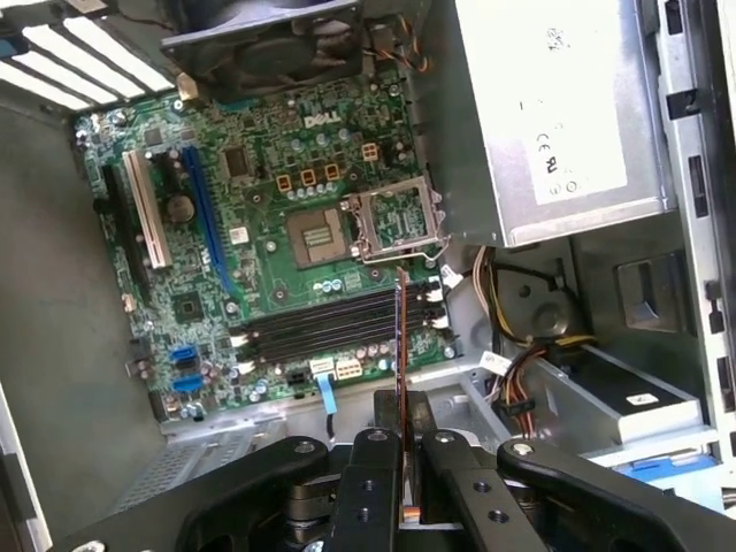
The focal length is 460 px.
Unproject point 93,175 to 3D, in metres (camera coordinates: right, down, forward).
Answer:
(-0.207, -0.080, 0.339)

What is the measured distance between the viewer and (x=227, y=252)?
1.143 feet

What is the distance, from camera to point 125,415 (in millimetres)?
327

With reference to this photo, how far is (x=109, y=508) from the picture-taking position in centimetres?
28.6

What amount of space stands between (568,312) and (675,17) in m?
0.227

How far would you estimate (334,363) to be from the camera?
13.85 inches

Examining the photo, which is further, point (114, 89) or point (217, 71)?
point (114, 89)

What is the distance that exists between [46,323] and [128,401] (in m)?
0.091

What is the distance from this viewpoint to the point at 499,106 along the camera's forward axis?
201 mm

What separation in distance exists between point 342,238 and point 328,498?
0.253 meters

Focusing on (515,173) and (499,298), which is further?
(499,298)

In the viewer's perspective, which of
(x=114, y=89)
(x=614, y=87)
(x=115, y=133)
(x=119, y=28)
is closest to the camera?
(x=614, y=87)

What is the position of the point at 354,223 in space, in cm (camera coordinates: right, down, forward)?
(-1.1, -4.4, 34.6)

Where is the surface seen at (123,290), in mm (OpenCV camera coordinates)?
(-189, 7, 348)

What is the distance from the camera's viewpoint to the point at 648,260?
21.1 cm

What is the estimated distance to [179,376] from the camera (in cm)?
35.6

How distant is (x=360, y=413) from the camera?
0.378 metres

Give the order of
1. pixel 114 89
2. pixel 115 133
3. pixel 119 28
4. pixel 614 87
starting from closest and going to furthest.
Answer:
1. pixel 614 87
2. pixel 119 28
3. pixel 114 89
4. pixel 115 133

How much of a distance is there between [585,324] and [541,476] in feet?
0.971

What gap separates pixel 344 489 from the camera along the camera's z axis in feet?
0.287

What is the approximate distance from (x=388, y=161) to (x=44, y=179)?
0.234 meters

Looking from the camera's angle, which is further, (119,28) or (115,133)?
(115,133)

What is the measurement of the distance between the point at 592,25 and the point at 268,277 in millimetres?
258
